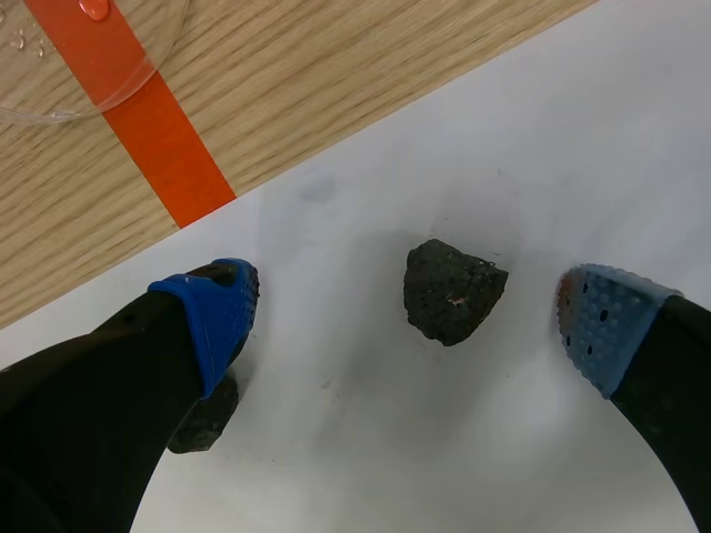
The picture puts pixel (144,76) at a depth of 0.105 meters.
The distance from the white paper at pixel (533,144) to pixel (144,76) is 0.095 meters.
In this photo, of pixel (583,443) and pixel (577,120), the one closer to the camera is pixel (577,120).
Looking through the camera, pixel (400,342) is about 0.127 meters away.
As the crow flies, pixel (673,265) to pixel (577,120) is 0.046 meters.
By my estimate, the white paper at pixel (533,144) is 0.102 meters from the camera.
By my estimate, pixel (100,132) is 0.112 meters from the camera.
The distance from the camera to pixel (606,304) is 0.096 meters.
